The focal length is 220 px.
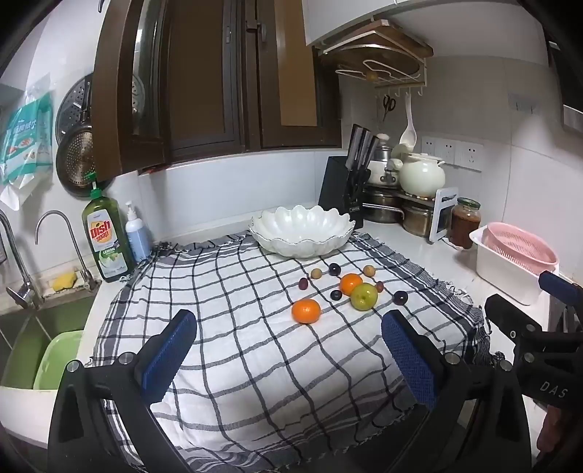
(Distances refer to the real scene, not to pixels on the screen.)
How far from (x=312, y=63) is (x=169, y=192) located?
2.448 ft

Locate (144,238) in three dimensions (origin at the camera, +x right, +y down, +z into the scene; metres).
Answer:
(-0.404, -0.027, 0.532)

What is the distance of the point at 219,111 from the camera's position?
677 mm

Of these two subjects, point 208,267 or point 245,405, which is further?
point 208,267

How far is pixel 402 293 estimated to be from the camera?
372 mm

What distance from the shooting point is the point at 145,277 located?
1.601 feet

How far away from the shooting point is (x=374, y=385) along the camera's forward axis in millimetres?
241

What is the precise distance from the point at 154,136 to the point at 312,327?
58.4 centimetres

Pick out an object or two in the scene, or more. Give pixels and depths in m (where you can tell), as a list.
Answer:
- white tub (505, 276)
- checked cloth (237, 328): 0.350 m
- knife block (344, 189): 0.639 m
- green apple (363, 297): 0.357 m
- sink (32, 328)
- white scalloped bowl (301, 231): 0.691 m

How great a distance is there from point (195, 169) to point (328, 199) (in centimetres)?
43.1

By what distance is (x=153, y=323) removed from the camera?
1.150ft

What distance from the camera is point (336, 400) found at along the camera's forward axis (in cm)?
22.6

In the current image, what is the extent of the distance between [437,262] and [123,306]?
0.768 meters

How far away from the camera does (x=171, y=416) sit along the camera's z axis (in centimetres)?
19.4

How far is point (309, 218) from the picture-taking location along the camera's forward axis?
0.714m

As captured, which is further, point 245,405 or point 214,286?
point 214,286

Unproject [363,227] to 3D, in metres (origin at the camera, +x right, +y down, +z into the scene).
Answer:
(0.255, -0.070, 0.735)

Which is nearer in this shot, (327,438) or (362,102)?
(327,438)
